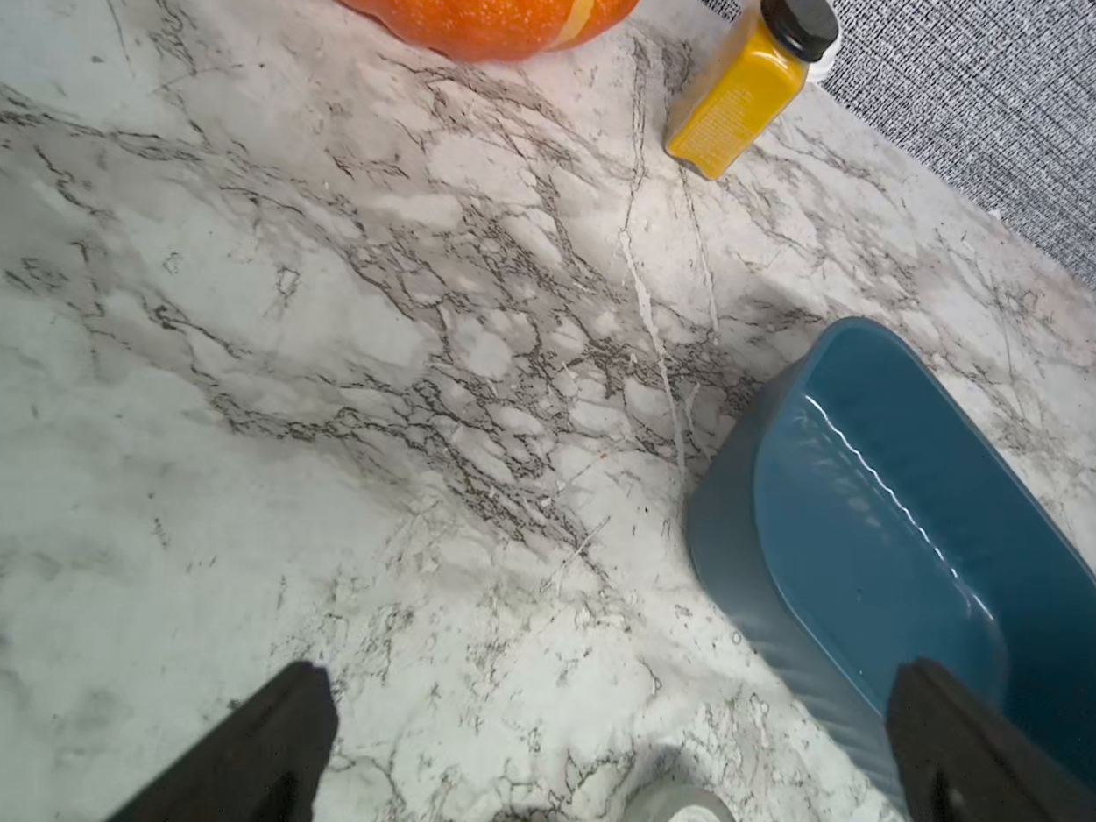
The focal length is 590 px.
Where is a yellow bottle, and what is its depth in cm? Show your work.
Pixel: (784, 31)
Endpoints: (716, 51), (788, 103)
Size in pixels = sqrt((788 - 716)^2 + (103 - 51)^2) = 89 px
Physical size ≈ 4.7 cm
Distance from the camera = focal length * physical size / size in pixels = 590 * 4.7 / 89 = 31.2 cm
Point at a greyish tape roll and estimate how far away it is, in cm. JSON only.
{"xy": [673, 806], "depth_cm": 21.7}
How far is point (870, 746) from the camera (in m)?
0.244
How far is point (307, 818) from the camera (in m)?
0.090
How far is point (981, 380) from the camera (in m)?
0.454
